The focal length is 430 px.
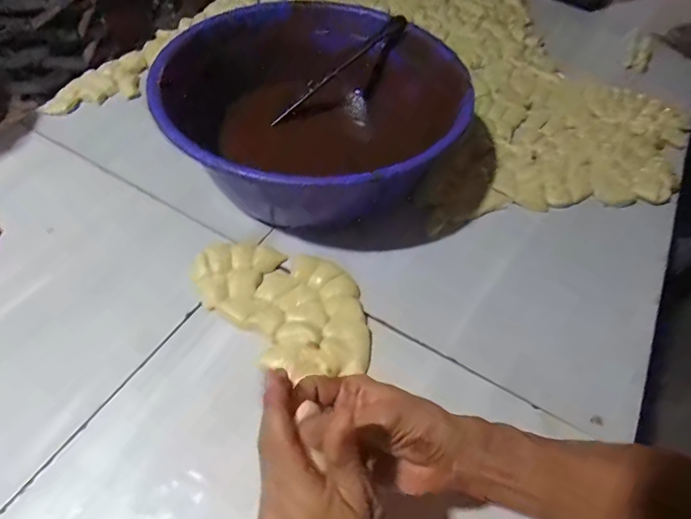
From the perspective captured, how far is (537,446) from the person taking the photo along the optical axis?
0.325 m

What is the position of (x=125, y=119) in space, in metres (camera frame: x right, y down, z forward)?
(-0.394, -0.250, 0.775)

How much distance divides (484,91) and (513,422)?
0.681 meters

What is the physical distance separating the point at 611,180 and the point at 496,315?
1.052 feet

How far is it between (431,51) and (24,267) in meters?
0.697

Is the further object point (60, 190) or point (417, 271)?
point (60, 190)

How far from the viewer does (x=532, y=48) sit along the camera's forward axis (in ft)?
3.092

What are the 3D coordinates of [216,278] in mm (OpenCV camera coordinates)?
(-163, 24, 546)

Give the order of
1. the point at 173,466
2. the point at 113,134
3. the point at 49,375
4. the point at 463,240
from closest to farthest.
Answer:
the point at 173,466 < the point at 463,240 < the point at 49,375 < the point at 113,134

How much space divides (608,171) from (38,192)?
0.903m

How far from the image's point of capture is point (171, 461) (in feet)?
1.661

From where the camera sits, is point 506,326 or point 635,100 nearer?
point 506,326

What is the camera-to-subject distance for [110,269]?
70.9cm

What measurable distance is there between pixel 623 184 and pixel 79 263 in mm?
888

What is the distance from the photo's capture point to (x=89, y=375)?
2.258 feet

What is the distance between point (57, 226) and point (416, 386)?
0.597m

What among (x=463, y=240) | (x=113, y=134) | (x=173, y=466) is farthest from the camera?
(x=113, y=134)

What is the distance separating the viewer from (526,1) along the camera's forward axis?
116.2 centimetres

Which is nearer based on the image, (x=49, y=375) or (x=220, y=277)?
(x=220, y=277)

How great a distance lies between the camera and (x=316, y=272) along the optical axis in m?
0.564

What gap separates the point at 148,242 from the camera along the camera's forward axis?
71.4 centimetres

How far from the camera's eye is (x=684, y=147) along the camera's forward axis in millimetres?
797

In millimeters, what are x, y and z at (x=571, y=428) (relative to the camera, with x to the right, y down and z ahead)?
(246, 184, 472)
